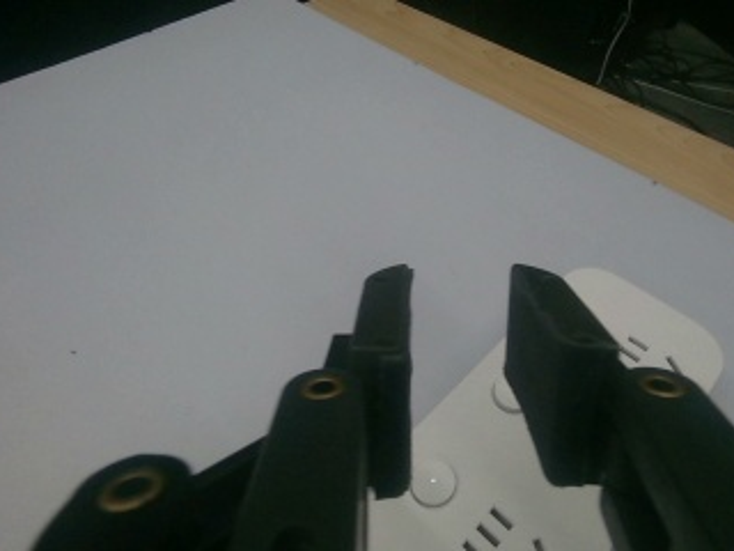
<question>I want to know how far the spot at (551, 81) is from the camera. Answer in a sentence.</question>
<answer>The distance from the camera to the spot at (551, 81) is 377 millimetres.</answer>
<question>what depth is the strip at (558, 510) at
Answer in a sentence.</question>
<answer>From the lens, the strip at (558, 510) is about 145 millimetres away.</answer>
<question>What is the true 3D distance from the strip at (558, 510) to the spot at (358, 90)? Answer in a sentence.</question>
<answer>The estimated distance from the spot at (358, 90) to the strip at (558, 510) is 302 millimetres.</answer>
